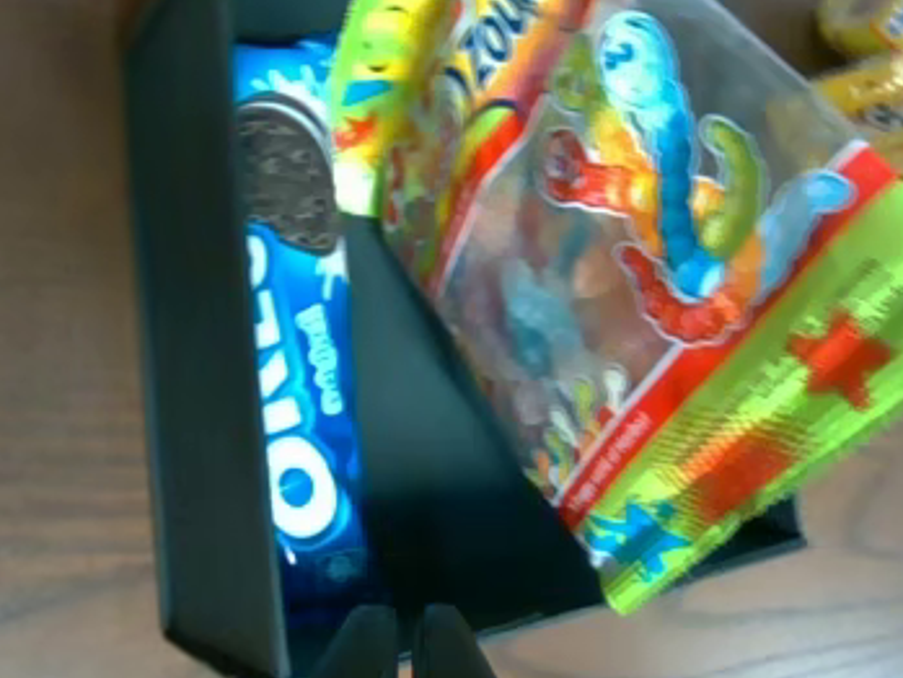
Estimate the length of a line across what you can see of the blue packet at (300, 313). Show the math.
Actual size ≈ 16.0 cm
Edges: (281, 47), (321, 607)
Size in the image = √((321 − 281)² + (607 − 47)²) = 561 px
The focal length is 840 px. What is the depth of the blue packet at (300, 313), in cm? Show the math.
Depth = focal length × actual size ÷ size in the image = 840 × 16.0 ÷ 561 = 24.0 cm
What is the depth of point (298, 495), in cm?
23.4
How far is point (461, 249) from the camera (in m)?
0.236
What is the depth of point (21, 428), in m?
0.236
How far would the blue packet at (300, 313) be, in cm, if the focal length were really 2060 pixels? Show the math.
Depth = focal length × actual size ÷ size in the image = 2060 × 16.0 ÷ 561 = 58.8 cm
